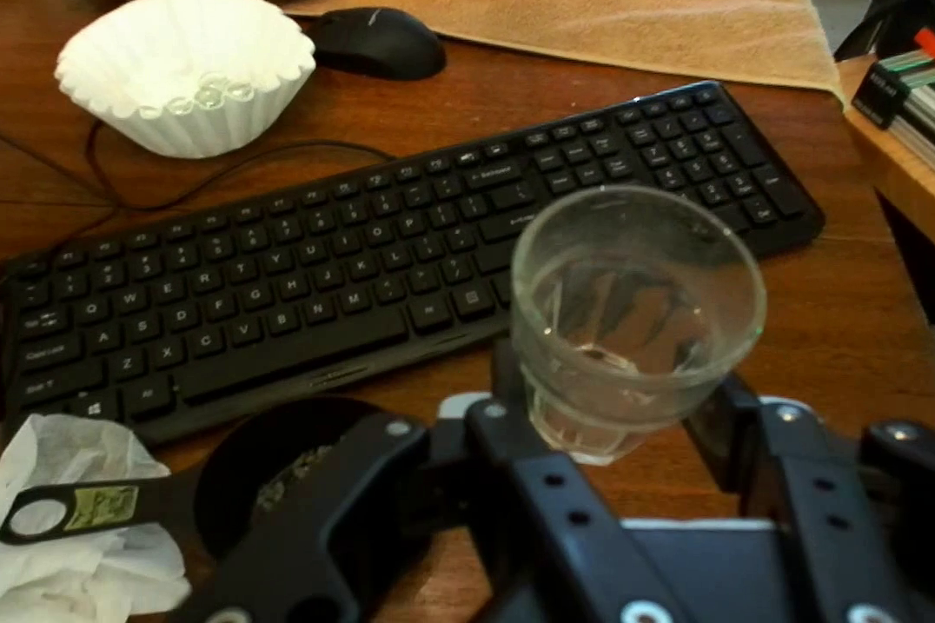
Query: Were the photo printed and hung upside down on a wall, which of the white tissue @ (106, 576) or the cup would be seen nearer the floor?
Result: The cup
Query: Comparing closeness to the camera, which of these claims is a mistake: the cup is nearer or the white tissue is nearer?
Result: The white tissue is nearer
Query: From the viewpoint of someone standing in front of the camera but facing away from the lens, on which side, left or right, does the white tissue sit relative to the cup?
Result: Left
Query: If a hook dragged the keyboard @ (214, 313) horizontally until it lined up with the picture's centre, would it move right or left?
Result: Right
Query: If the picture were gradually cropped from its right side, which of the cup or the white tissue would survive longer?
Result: The white tissue
